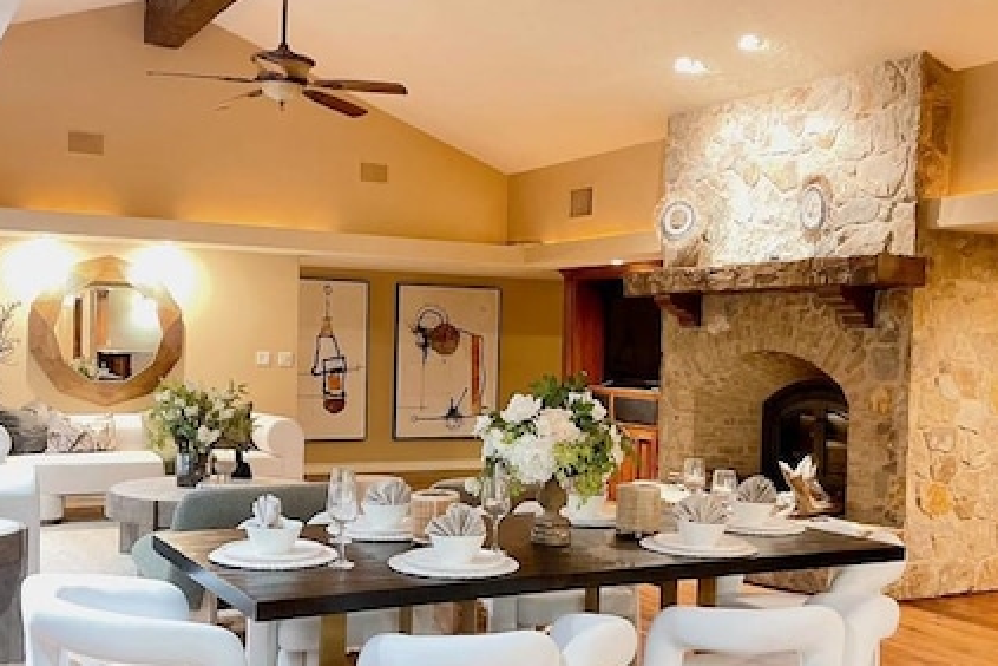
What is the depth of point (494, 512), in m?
3.35
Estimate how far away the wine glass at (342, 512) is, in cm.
331.6
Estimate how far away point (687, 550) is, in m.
3.34
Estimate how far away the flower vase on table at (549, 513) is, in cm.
341.0
